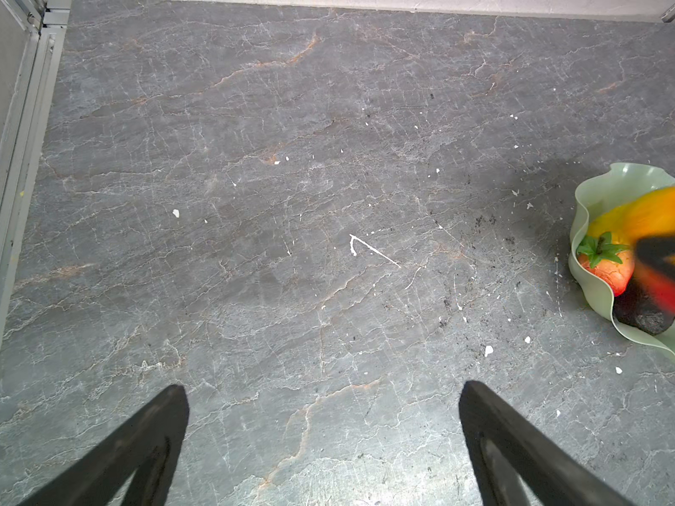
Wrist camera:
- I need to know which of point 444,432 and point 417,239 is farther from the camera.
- Point 417,239.
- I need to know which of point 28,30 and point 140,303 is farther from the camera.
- Point 28,30.
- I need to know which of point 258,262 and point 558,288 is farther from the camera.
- Point 558,288.
